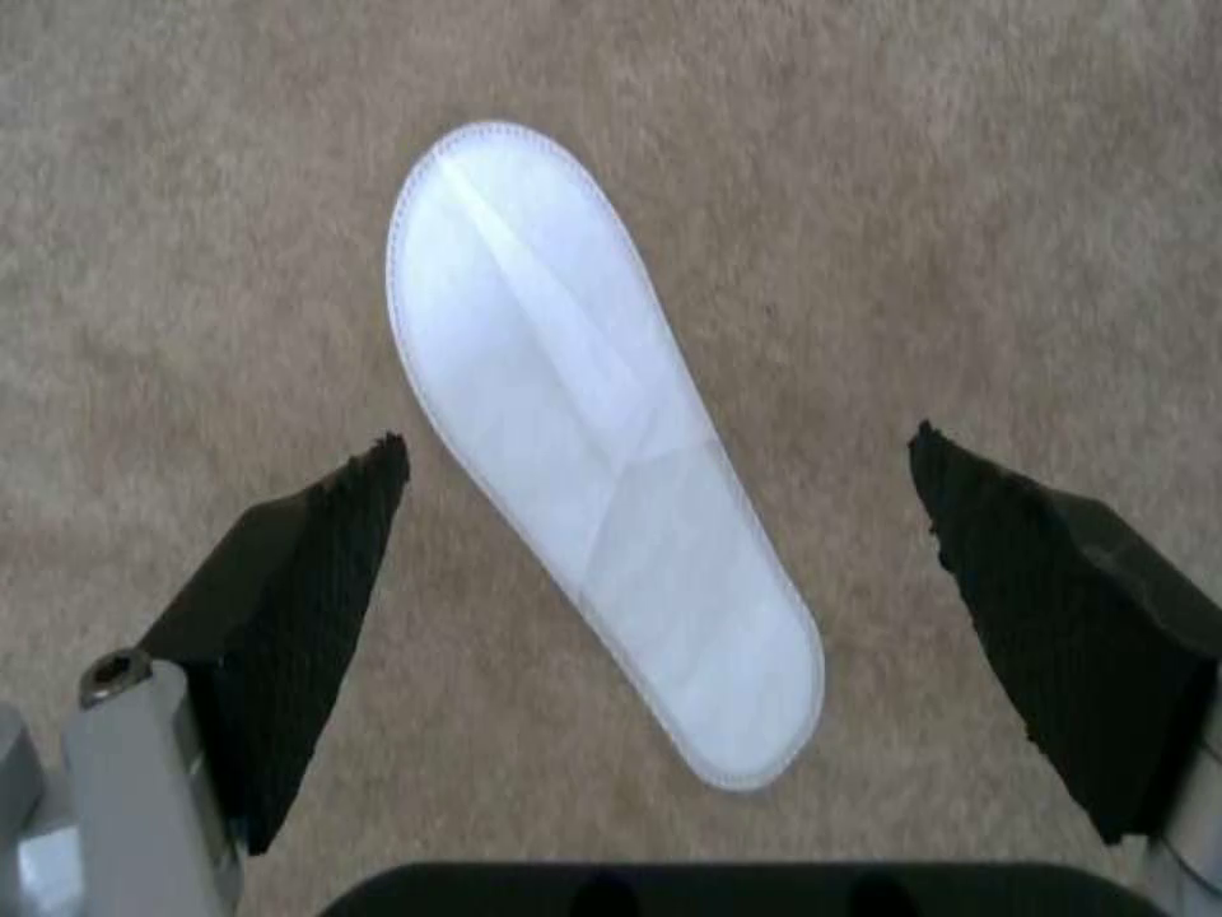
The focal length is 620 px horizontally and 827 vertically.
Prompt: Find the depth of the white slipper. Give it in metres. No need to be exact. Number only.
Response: 0.29

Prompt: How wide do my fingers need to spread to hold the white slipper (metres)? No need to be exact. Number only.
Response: 0.11

